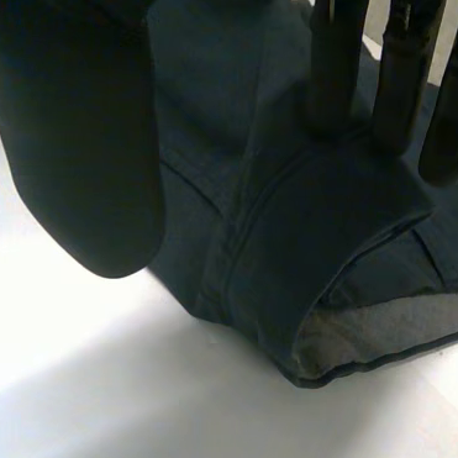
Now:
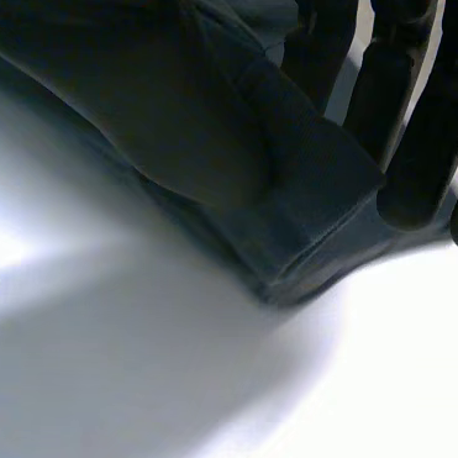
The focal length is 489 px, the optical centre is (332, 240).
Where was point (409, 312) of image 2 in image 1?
out of view
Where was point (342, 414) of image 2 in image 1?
out of view
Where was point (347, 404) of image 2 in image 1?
out of view
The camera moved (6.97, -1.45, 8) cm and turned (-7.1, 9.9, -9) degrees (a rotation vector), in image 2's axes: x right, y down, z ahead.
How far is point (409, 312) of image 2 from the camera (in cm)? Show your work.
In image 1: out of view, so can't triangulate
Estimated depth ≈ 30.7 cm
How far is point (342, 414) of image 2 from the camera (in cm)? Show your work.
In image 1: out of view, so can't triangulate
Estimated depth ≈ 21.5 cm
